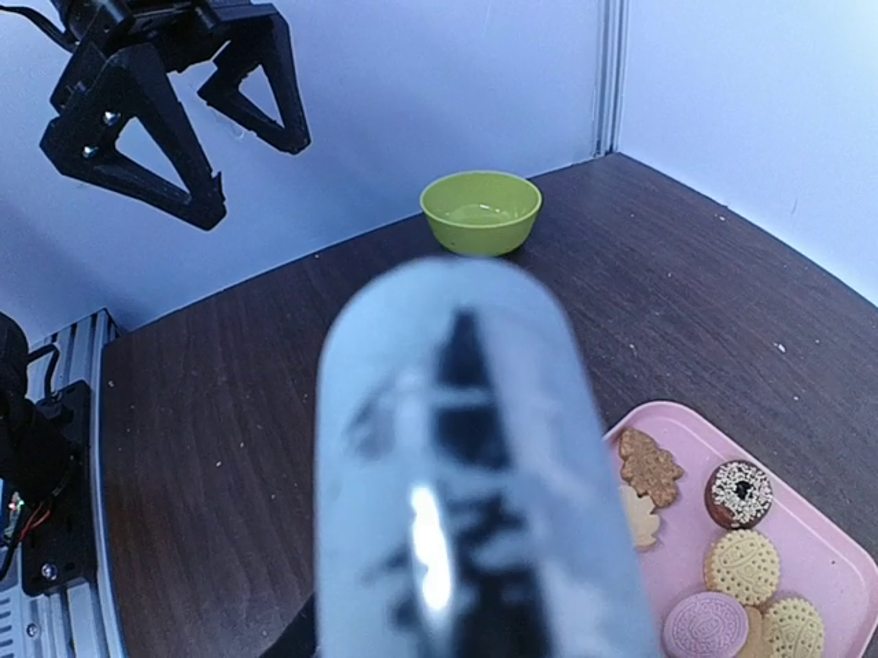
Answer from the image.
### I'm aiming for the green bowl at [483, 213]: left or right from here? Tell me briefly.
Right!

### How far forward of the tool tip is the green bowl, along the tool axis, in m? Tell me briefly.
Approximately 0.414 meters.

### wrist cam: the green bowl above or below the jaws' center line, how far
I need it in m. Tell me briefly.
0.005 meters up in the tool frame.

